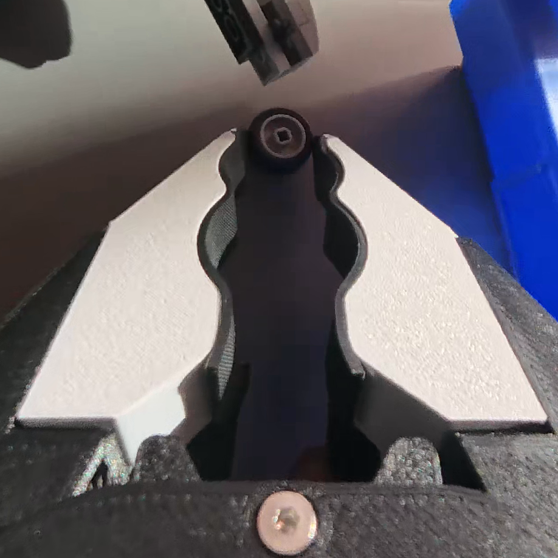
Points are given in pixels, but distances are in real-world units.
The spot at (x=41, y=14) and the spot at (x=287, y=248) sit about 4.3 inches from each other.
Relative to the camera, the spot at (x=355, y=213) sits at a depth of 4.0 inches.
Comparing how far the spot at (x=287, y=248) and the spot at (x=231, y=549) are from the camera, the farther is the spot at (x=287, y=248).
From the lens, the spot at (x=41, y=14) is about 5.7 inches away.
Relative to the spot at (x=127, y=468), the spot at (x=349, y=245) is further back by 1.2 inches.
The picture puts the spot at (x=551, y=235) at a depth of 5.1 inches.
